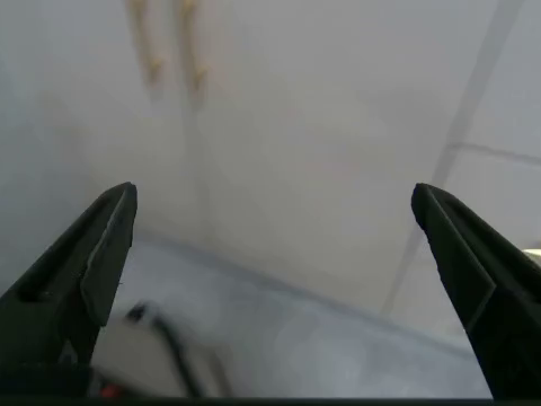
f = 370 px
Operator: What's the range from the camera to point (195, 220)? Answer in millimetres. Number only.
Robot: 1007
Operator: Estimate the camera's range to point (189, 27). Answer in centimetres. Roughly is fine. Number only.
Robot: 61
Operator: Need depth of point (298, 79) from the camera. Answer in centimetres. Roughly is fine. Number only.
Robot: 59
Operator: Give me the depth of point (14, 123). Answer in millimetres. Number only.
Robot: 827
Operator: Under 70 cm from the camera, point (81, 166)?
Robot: No.
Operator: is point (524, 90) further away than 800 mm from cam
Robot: No.
